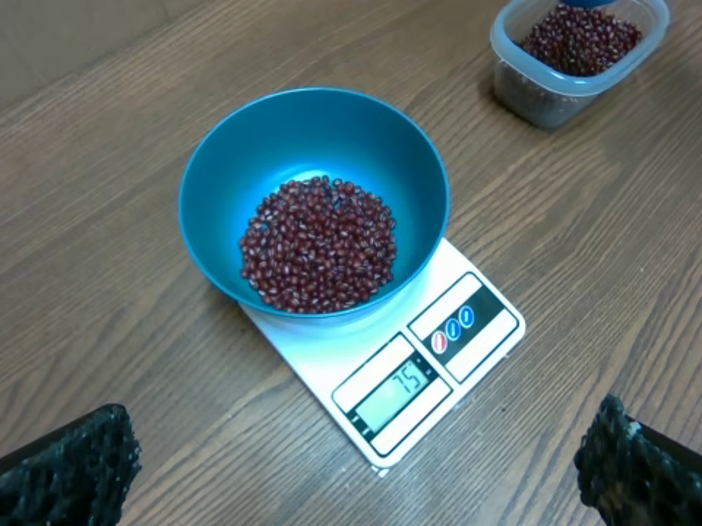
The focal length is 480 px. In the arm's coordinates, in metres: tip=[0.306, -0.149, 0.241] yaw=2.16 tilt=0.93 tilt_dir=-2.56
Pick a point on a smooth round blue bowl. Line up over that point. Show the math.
Smooth round blue bowl: pixel (309, 132)
Where the gripper would land: (358, 482)
Gap right in the image: about -0.042 m
Gap up in the image: about 0.236 m
Image right, in the arm's axes = (cos(yaw), sin(yaw)) = (cos(2.16), sin(2.16)) = (-0.556, 0.831)
Image up, in the arm's axes = (-sin(yaw), cos(yaw)) = (-0.831, -0.556)
Move = gap right * image right + gap up * image up = -0.042 * (-0.556, 0.831) + 0.236 * (-0.831, -0.556) = (-0.173, -0.166) m
Target = tip + move = (0.306, -0.149) + (-0.173, -0.166) = (0.133, -0.315) m
Length of the move = sqrt((-0.173)^2 + (-0.166)^2) = 0.240 m
Lined up before moving (within 0.02 m)? 0.240 >= 0.02, so no
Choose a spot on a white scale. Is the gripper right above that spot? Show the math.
White scale: pixel (389, 363)
Where the gripper would land: (358, 482)
Gap right in the image: about 0.020 m
Gap up in the image: about 0.076 m
Image right, in the arm's axes = (cos(yaw), sin(yaw)) = (cos(2.16), sin(2.16)) = (-0.556, 0.831)
Image up, in the arm's axes = (-sin(yaw), cos(yaw)) = (-0.831, -0.556)
Move = gap right * image right + gap up * image up = 0.020 * (-0.556, 0.831) + 0.076 * (-0.831, -0.556) = (-0.074, -0.026) m
Target = tip + move = (0.306, -0.149) + (-0.074, -0.026) = (0.232, -0.175) m
Length of the move = sqrt((-0.074)^2 + (-0.026)^2) = 0.078 m
Lined up (within 0.02 m)? 0.078 >= 0.02, so no
